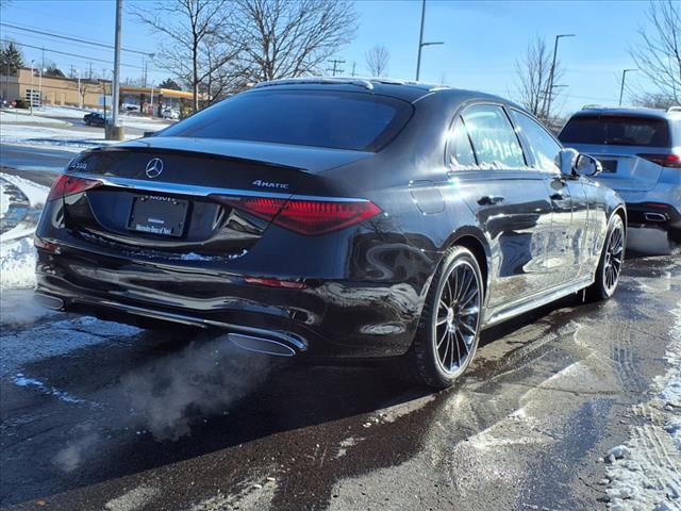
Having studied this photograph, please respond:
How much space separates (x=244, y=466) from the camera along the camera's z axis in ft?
9.16

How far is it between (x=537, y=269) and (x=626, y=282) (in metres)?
3.10

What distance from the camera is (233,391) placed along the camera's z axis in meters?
3.56

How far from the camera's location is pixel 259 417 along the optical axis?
3.27 m

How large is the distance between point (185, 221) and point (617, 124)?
7.31 metres

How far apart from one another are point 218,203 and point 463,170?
1.46 meters

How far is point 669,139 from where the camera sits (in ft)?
27.8

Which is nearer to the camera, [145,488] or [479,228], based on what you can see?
[145,488]

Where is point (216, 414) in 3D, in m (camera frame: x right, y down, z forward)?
(-0.59, 0.76, 3.28)

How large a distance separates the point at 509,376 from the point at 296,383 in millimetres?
1244

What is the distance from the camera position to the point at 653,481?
9.10 ft

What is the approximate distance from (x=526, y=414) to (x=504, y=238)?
3.42 feet

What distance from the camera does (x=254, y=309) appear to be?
114 inches

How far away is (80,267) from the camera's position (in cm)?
323

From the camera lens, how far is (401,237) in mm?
3125

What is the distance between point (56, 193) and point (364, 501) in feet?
6.97

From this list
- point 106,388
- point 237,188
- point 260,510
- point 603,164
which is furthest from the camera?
point 603,164

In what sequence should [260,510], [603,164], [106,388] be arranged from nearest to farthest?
1. [260,510]
2. [106,388]
3. [603,164]

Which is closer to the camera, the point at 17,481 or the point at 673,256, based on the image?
the point at 17,481

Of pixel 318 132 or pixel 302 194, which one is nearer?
pixel 302 194

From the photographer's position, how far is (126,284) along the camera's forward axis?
3.10 m

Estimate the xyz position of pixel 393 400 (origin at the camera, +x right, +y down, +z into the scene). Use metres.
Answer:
(0.27, 0.75, 3.54)

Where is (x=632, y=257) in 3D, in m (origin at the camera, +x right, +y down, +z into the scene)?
(3.79, 0.02, 8.95)
